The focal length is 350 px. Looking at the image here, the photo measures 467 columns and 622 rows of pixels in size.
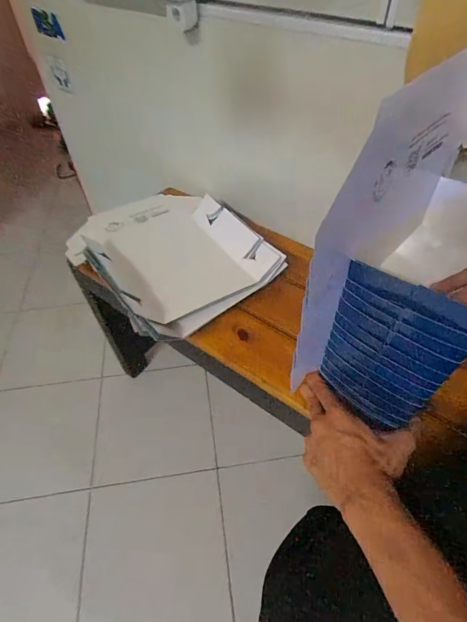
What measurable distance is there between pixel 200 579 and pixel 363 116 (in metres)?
0.922

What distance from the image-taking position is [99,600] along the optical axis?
2.266 ft

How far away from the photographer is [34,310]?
1132 mm

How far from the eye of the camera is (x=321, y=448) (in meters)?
0.389

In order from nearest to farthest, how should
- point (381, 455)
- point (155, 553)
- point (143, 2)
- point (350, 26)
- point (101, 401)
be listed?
point (381, 455), point (350, 26), point (143, 2), point (155, 553), point (101, 401)

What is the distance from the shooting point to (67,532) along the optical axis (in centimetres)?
77.2

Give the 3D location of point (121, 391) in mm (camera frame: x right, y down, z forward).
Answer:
(-309, 223, 978)

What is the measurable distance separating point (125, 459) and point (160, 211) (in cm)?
60.7

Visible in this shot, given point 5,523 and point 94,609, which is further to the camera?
point 5,523

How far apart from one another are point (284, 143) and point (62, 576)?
957 mm

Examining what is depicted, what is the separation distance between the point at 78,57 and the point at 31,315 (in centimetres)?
73.7

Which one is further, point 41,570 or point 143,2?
point 41,570

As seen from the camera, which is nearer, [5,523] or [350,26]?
[350,26]

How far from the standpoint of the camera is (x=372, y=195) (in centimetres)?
28.8

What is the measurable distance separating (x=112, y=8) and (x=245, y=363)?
0.638m

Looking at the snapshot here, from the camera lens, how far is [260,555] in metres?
0.772

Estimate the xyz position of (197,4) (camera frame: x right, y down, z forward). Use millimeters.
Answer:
(-51, -433, 499)

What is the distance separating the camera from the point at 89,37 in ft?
2.304

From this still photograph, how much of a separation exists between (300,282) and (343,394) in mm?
252

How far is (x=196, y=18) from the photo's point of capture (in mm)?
513

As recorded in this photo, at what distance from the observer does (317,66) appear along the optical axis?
475 mm

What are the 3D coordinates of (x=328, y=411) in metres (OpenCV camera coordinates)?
(0.109, 0.116, 0.407)

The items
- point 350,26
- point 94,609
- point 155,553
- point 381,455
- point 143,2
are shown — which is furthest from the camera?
point 155,553
